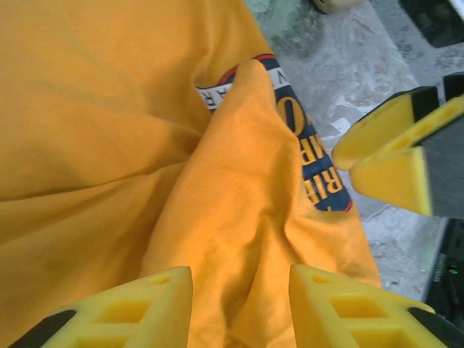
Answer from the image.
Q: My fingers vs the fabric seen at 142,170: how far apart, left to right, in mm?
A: Left 58mm
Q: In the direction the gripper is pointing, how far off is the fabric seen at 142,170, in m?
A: 0.085m
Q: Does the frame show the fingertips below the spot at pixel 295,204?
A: Yes
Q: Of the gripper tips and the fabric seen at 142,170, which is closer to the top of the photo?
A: The fabric seen at 142,170
